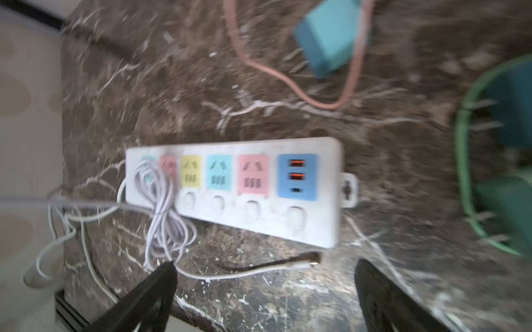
To extend this photo's scene beyond the teal plug, continuing away from the gripper, should I add canvas on the left or right edge?
[1] left
[2] right
2
If a gradient fades the image to black at its top edge, which of the power strip or the teal plug would be dimmed more?
[1] the teal plug
[2] the power strip
1
